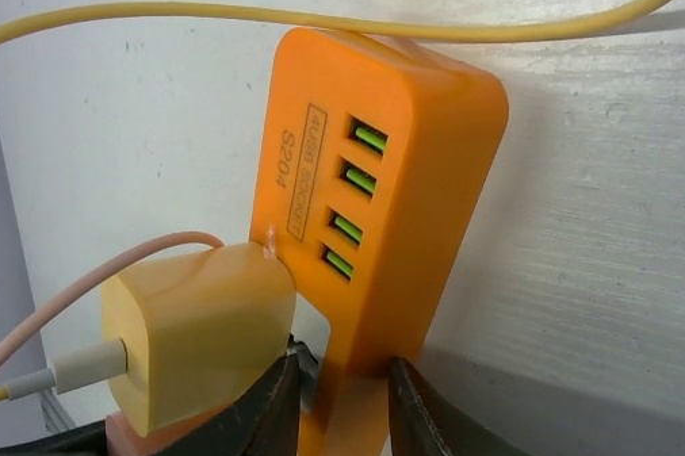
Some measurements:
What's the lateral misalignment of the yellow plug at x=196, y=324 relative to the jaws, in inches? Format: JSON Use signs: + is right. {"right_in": -1.4}
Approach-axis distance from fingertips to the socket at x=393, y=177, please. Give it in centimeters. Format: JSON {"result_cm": 0.8}
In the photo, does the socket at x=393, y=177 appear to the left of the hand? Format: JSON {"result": false}
